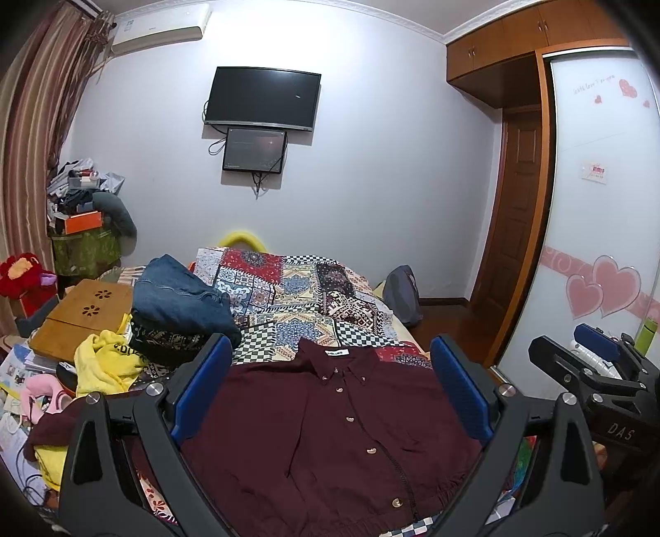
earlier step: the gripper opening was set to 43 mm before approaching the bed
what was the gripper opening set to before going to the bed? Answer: it was set to 43 mm.
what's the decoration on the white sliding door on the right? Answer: it has pink hearts on it, with a pink band running across.
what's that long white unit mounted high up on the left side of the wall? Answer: it's a wall-mounted air conditioner.
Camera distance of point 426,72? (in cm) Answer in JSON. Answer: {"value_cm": 155.0}
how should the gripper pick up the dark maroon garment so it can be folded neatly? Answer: pinch both edges gently, keep it level, and avoid tugging the buttons
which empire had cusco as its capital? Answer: the inca empire
